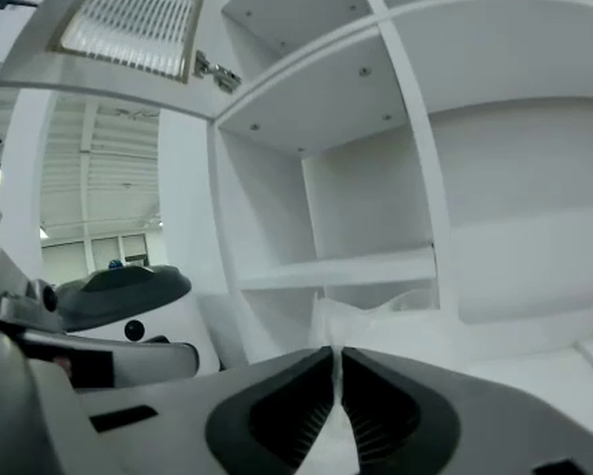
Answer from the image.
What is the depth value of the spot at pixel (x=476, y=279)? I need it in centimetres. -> 29.7 cm
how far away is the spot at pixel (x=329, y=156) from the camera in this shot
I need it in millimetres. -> 466 mm
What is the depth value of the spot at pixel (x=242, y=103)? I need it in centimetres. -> 26.6 cm
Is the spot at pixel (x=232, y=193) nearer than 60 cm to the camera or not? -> yes
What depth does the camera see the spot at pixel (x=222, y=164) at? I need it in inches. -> 12.2 in
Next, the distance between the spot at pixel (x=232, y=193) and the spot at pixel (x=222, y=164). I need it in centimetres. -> 4.9 cm
